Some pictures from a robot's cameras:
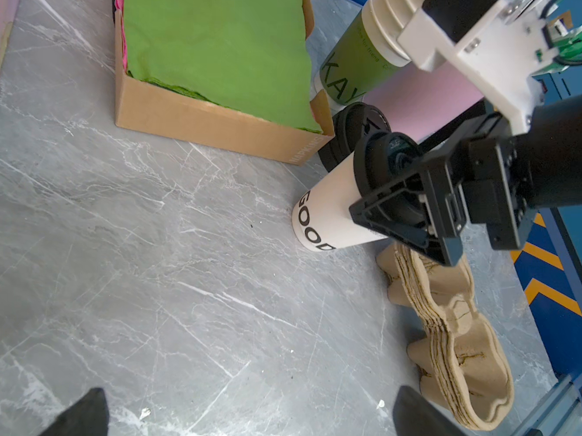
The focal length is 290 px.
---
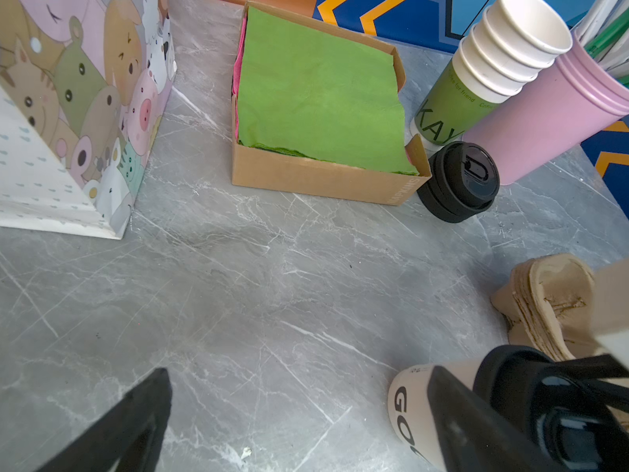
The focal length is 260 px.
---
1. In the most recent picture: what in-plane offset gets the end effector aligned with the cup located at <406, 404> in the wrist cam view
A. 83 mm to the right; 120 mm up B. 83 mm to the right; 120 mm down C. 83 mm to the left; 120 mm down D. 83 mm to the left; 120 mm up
B
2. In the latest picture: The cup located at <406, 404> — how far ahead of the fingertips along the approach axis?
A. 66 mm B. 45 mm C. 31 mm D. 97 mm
A
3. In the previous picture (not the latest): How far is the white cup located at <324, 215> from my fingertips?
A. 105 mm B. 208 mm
B
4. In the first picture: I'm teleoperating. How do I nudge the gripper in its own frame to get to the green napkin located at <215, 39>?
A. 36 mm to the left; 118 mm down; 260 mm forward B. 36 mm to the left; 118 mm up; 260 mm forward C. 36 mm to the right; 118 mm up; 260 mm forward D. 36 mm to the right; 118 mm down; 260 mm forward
B
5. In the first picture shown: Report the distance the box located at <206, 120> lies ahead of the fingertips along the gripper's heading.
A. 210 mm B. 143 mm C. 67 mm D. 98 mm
A
